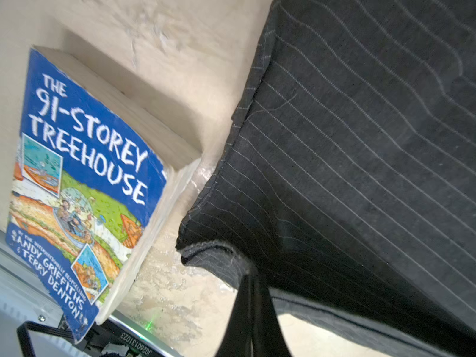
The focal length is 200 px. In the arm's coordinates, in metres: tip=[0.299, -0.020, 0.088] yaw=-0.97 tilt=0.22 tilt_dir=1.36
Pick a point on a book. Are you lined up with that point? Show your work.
Book: pixel (104, 166)
Going straight down, the gripper lands at: (265, 210)
Offset right in the image ≈ -0.114 m
Offset up in the image ≈ 0.037 m
Image right, in the arm's axes = (cos(yaw), sin(yaw)) = (cos(-0.97), sin(-0.97)) = (0.565, -0.825)
Image up, in the arm's axes = (-sin(yaw), cos(yaw)) = (0.825, 0.565)
Move = offset right × image right + offset up × image up = -0.114 × (0.565, -0.825) + 0.037 × (0.825, 0.565) = (-0.034, 0.115) m
Goal = tip + move = (0.299, -0.020) + (-0.034, 0.115) = (0.265, 0.095) m
Distance to move = √((-0.034)² + 0.115²) = 0.120 m
Lined up (within 0.02 m)? 0.120 ≥ 0.02, so no
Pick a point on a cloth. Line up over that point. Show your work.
Cloth: pixel (375, 192)
Going straight down, the gripper lands at: (265, 210)
Offset right in the image ≈ 0.079 m
Offset up in the image ≈ 0.023 m
Image right, in the arm's axes = (cos(yaw), sin(yaw)) = (cos(-0.97), sin(-0.97)) = (0.565, -0.825)
Image up, in the arm's axes = (-sin(yaw), cos(yaw)) = (0.825, 0.565)
Move = offset right × image right + offset up × image up = 0.079 × (0.565, -0.825) + 0.023 × (0.825, 0.565) = (0.064, -0.052) m
Goal = tip + move = (0.299, -0.020) + (0.064, -0.052) = (0.363, -0.072) m
Distance to move = √(0.064² + (-0.052)²) = 0.082 m
Lined up to begin with (within 0.02 m)? 0.082 ≥ 0.02, so no
